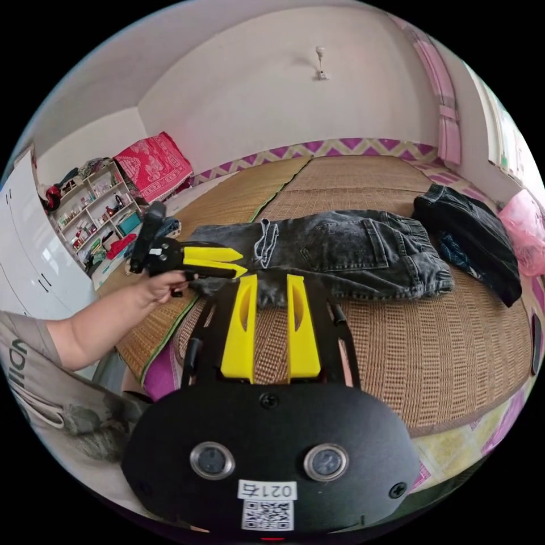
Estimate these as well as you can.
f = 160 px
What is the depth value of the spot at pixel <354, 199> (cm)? 57.6
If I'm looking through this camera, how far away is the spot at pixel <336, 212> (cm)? 46.8
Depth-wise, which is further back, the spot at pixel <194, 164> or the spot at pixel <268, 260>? spot at pixel <194, 164>
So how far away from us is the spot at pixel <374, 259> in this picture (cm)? 30.7
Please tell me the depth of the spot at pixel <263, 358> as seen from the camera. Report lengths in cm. 28.9
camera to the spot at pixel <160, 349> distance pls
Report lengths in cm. 33.7
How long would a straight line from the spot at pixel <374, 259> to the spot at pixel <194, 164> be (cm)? 309.2
